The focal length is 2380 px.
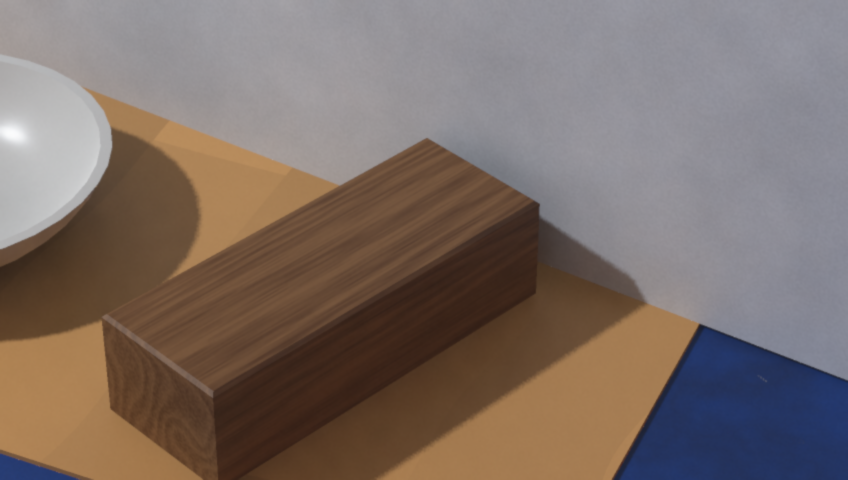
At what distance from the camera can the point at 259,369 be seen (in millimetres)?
532

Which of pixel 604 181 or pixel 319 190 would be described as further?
pixel 319 190

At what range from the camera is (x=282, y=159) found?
64.6cm

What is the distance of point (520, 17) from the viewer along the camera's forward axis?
57.3cm

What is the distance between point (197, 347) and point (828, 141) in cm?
15.0

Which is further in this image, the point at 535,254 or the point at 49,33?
the point at 49,33

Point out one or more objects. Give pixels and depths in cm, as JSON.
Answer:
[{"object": "block", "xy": [320, 310], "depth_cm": 54.8}]

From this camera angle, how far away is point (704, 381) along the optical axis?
1.892 ft

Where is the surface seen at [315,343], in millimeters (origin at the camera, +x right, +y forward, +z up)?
(-25, 543, -24)

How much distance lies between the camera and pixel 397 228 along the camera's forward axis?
57.3 cm

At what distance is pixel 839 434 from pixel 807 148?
0.07m

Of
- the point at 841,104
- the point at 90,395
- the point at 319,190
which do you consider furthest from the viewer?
the point at 319,190

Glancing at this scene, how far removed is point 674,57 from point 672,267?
60 mm

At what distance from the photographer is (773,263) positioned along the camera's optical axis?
569 mm

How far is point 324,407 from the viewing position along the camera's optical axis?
55.6cm

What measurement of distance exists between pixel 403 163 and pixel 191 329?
8.1cm

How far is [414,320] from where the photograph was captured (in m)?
0.57

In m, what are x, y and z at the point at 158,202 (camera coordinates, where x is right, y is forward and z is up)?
(-0.070, 0.632, 0.010)
